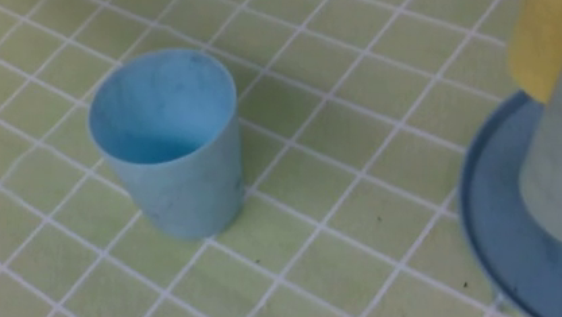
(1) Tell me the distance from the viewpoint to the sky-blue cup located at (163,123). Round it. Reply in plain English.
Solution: The depth is 47 centimeters.
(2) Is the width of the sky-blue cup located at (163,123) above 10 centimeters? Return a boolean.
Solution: false
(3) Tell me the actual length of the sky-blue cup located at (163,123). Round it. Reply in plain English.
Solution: It measures roughly 11 centimeters.
